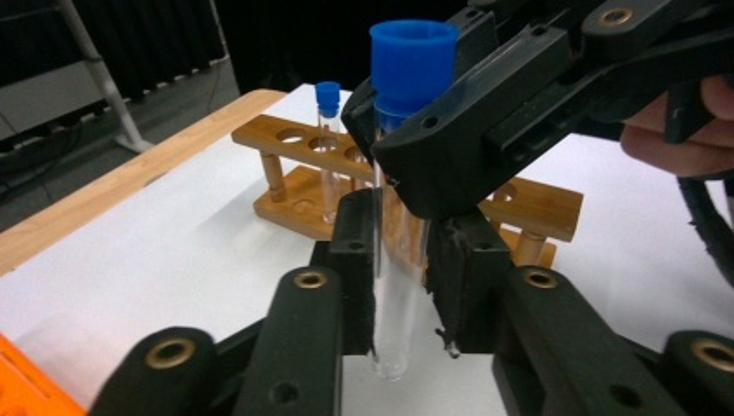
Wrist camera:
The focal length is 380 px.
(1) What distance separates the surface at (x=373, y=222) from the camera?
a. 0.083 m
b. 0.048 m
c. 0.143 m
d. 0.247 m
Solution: a
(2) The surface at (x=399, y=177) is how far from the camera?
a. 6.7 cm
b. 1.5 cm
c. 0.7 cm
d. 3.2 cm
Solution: a
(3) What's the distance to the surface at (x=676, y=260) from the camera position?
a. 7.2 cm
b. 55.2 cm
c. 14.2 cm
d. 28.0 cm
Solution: d
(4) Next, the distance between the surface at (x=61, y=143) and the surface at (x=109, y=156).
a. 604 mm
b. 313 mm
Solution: b
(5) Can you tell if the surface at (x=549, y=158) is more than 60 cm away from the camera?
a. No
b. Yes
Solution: a
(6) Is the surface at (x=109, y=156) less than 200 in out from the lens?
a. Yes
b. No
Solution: a
